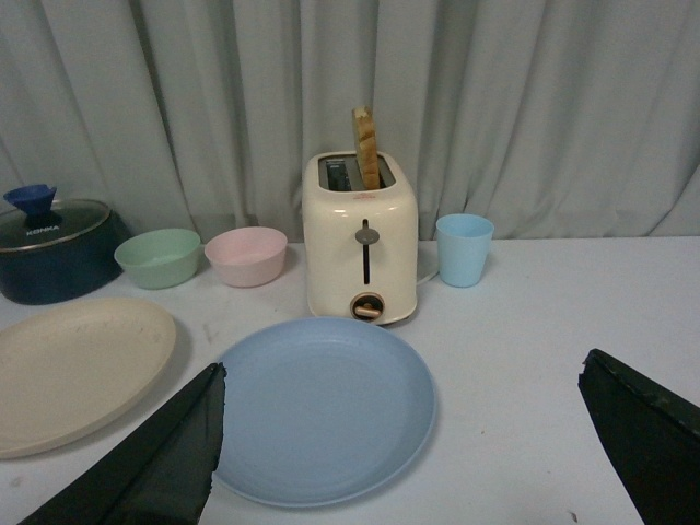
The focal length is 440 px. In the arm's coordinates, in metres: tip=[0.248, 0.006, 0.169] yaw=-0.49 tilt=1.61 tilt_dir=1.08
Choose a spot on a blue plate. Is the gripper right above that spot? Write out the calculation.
Blue plate: pixel (329, 412)
Spot straight below the gripper: below the picture
Error right in the picture ≈ -0.034 m
Error up in the picture ≈ 0.222 m
Picture right, in the arm's axes = (cos(yaw), sin(yaw)) = (cos(-0.49), sin(-0.49)) = (0.882, -0.471)
Picture up, in the arm's axes = (-sin(yaw), cos(yaw)) = (0.471, 0.882)
Move = error right × picture right + error up × picture up = -0.034 × (0.882, -0.471) + 0.222 × (0.471, 0.882) = (0.075, 0.212) m
Goal = tip + move = (0.248, 0.006) + (0.075, 0.212) = (0.323, 0.218) m
Length of the move = √(0.075² + 0.212²) = 0.225 m
Lined up (within 0.02 m)? 0.225 ≥ 0.02, so no
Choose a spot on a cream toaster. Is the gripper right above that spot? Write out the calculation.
Cream toaster: pixel (361, 230)
Spot straight below the gripper: below the picture
Error right in the picture ≈ -0.001 m
Error up in the picture ≈ 0.333 m
Picture right, in the arm's axes = (cos(yaw), sin(yaw)) = (cos(-0.49), sin(-0.49)) = (0.882, -0.471)
Picture up, in the arm's axes = (-sin(yaw), cos(yaw)) = (0.471, 0.882)
Move = error right × picture right + error up × picture up = -0.001 × (0.882, -0.471) + 0.333 × (0.471, 0.882) = (0.156, 0.294) m
Goal = tip + move = (0.248, 0.006) + (0.156, 0.294) = (0.404, 0.300) m
Length of the move = √(0.156² + 0.294²) = 0.333 m
Lined up (within 0.02 m)? 0.333 ≥ 0.02, so no
